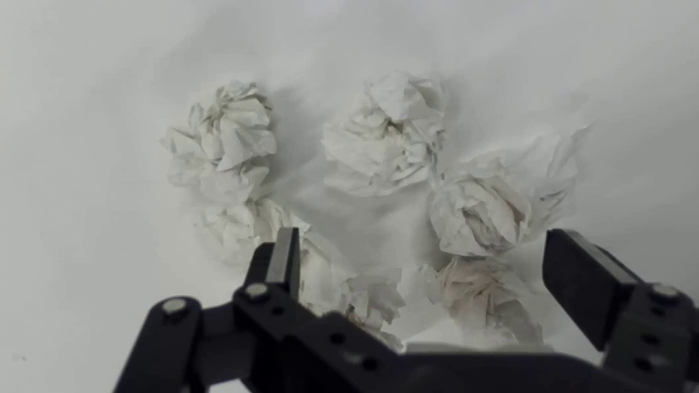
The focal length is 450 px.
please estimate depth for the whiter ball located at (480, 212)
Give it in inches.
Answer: 7.6
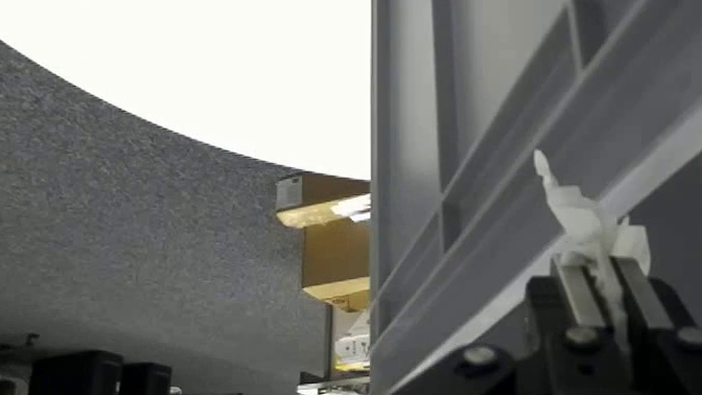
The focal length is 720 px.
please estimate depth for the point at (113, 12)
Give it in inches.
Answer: 31.0
